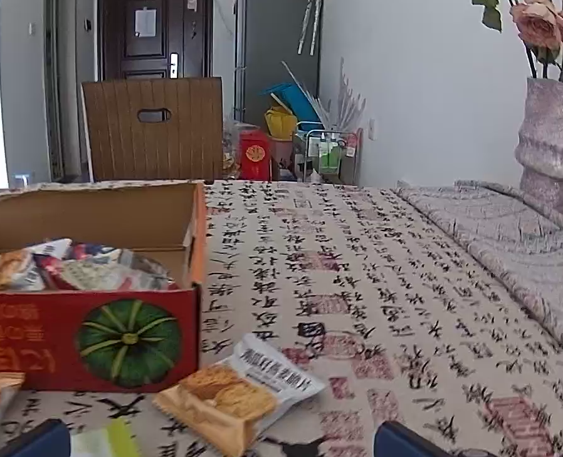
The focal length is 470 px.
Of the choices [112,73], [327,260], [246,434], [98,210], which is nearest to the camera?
[246,434]

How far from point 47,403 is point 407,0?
1.680 m

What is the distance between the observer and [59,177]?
11.571 feet

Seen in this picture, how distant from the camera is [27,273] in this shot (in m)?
0.318

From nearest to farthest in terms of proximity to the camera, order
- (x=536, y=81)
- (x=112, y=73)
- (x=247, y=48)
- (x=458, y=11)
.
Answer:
(x=536, y=81) → (x=458, y=11) → (x=247, y=48) → (x=112, y=73)

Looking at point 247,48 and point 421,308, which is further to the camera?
point 247,48

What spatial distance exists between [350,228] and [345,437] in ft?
1.169

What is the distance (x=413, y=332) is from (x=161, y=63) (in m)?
4.651

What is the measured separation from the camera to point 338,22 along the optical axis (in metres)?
2.457

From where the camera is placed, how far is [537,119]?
624mm

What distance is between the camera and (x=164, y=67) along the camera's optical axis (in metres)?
4.459

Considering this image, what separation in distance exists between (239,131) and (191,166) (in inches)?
31.57

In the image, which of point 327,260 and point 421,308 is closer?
point 421,308

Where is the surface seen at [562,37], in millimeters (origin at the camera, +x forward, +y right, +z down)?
(500, 374, -270)

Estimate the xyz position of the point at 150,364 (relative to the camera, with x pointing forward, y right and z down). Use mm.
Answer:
(240, -71, 74)

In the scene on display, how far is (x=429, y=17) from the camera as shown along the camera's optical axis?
4.376ft

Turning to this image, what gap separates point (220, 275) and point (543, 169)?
52.3cm

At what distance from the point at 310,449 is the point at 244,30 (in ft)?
9.914

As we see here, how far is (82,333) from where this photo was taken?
0.225 meters

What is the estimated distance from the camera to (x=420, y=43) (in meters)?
1.433

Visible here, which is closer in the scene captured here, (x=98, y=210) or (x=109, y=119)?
(x=98, y=210)

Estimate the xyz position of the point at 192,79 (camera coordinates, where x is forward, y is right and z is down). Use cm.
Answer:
(126.8, -24.0, -43.0)

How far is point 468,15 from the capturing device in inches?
43.19
